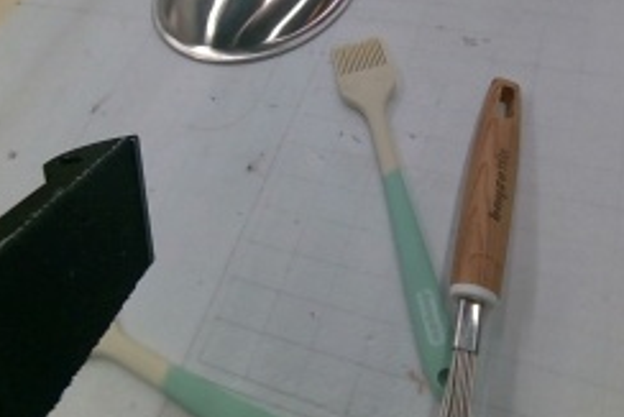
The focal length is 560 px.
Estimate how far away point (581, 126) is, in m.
0.284
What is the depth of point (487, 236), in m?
0.235
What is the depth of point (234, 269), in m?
0.270
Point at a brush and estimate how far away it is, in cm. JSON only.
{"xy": [364, 67], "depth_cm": 32.1}
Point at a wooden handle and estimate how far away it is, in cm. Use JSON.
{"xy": [484, 226], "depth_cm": 23.7}
